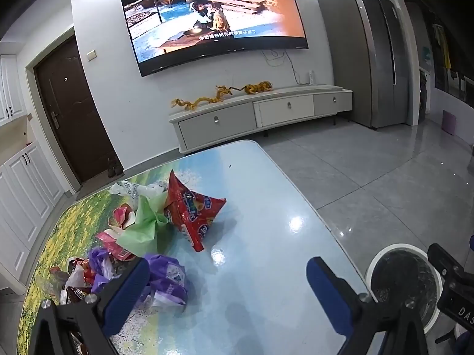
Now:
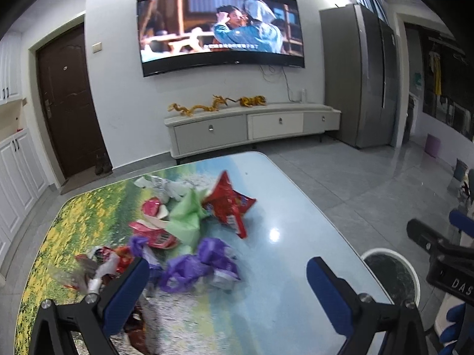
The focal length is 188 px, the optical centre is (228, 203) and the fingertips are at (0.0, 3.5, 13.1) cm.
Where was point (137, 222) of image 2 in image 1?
[104, 232]
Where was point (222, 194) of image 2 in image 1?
[173, 200]
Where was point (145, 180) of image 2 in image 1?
[119, 186]
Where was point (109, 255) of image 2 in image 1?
[75, 267]
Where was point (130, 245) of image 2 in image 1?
[89, 258]
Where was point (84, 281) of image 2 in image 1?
[58, 291]
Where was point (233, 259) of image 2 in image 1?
[177, 280]
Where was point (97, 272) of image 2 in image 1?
[65, 284]
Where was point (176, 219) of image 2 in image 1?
[132, 229]
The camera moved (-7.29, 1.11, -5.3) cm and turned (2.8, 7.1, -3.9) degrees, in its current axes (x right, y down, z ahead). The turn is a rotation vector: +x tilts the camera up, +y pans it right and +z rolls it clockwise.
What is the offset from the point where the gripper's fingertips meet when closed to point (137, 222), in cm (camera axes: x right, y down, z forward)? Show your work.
In image 1: (104, 232)
Lens distortion: too large to triangulate
Depth by eye ~ 25.1 cm
Right of the camera ~ -13.3 cm
Down from the camera ~ 2.8 cm
Offset = (right, down, depth) - fingertips = (-13.3, 2.8, 25.1) - (0.0, 3.5, 13.1) = (-13.3, -0.7, 12.0) cm
Between the fingers? no
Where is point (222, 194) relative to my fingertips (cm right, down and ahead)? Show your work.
In image 1: (173, 200)
Lens distortion: small
Without the rotation = (173, 200) rotated by (-2.8, -7.1, 3.9) degrees = (147, 205)
Parallax in x = 147 - 222 = -75 px
Pixels from centre = 147 - 228 = -81 px
Depth = (focal length * move right - pixels from centre * move ahead) / parallax = (188 * (-7.29) - (-81) * (-5.3)) / (-75) = (-1370.52 - 429.3) / (-75) = -1799.82 / (-75) = 24.0 cm
Right of the camera = (x - centre x) * depth / focal length = (222 - 228) * 24.0 / 188 = -0.8 cm
Down from the camera = (y - centre y) * depth / focal length = (194 - 203) * 24.0 / 188 = -1.1 cm
Offset = (right, down, depth) - fingertips = (-0.8, -1.1, 24.0) - (0.0, 3.5, 13.1) = (-0.8, -4.6, 10.9) cm
Between the fingers? no
